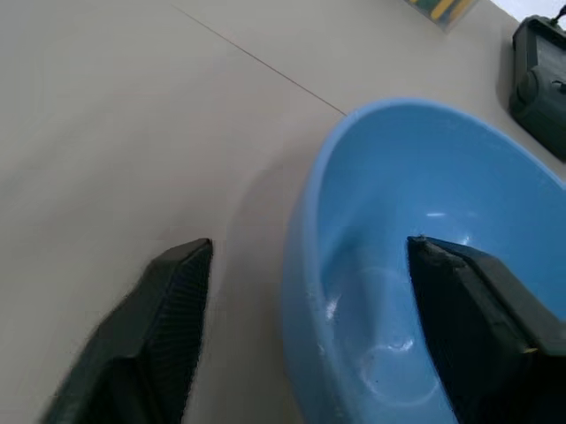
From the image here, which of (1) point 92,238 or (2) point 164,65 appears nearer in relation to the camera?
(1) point 92,238

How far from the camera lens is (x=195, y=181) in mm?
140

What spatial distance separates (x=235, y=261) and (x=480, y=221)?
4.37 inches

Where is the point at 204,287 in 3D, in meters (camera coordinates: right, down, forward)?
(-0.019, 0.019, 0.090)

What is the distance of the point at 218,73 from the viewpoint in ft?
0.594

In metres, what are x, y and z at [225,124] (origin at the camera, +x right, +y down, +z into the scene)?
(-0.024, -0.041, 0.164)

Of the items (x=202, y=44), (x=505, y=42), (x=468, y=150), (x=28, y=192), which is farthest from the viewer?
(x=505, y=42)

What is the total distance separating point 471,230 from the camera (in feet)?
0.512

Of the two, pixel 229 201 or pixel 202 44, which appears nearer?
pixel 229 201

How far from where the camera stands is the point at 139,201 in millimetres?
126

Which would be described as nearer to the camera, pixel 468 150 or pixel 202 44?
pixel 468 150

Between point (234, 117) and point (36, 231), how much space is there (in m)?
0.098

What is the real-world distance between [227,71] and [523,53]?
34.4 cm

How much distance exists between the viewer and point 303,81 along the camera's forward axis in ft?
0.690

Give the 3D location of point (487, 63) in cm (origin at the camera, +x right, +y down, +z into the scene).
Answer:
(23.3, -16.6, 38.2)

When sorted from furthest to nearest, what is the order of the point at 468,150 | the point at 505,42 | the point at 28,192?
the point at 505,42 → the point at 468,150 → the point at 28,192

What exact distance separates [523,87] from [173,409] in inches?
14.93

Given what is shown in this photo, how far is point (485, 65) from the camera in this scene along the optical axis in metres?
0.375

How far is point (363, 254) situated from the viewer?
145mm

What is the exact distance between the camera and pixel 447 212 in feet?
0.510

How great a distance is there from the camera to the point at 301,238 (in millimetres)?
83

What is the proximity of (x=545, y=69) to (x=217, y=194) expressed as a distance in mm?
367

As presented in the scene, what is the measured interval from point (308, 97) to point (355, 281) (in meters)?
0.116
